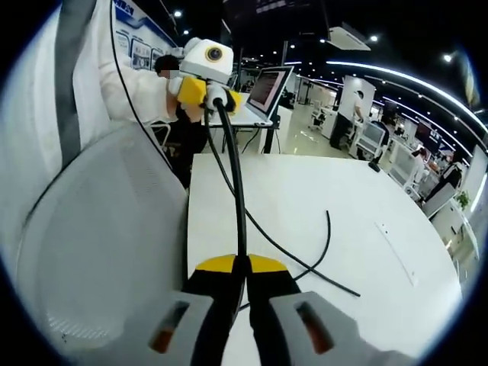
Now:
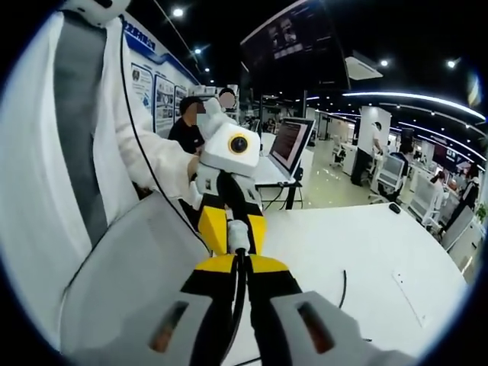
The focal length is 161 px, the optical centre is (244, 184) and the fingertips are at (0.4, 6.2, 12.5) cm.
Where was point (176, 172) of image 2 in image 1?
[154, 93]
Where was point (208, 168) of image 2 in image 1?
[185, 73]
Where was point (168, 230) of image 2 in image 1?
[142, 161]
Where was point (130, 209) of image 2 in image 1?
[105, 135]
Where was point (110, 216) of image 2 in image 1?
[84, 140]
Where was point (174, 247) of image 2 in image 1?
[147, 179]
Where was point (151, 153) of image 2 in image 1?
[130, 80]
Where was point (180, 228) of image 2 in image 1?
[154, 161]
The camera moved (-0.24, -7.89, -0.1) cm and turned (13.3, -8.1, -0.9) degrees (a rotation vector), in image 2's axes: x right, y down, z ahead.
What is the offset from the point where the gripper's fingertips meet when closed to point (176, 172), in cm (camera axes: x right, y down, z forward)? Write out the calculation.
In image 1: (154, 93)
Lens distortion: too large to triangulate
Depth ≈ 26.2 cm
Right of the camera ≈ -11.8 cm
Down from the camera ≈ -2.0 cm
Offset = (right, down, depth) - fingertips = (-11.8, -2.0, 26.2) - (0.4, 6.2, 12.5) = (-12.2, -8.2, 13.7) cm
Between the fingers? no
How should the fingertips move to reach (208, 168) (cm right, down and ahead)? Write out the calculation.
In image 1: (185, 73)
Lens distortion: too large to triangulate
Depth ≈ 19.1 cm
Right of the camera = (x - centre x) × depth / focal length = (208 - 244) × 19.1 / 161 = -4.3 cm
Down from the camera = (y - centre y) × depth / focal length = (168 - 184) × 19.1 / 161 = -1.9 cm
Offset = (right, down, depth) - fingertips = (-4.3, -1.9, 19.1) - (0.4, 6.2, 12.5) = (-4.7, -8.1, 6.6) cm
Between the fingers? no
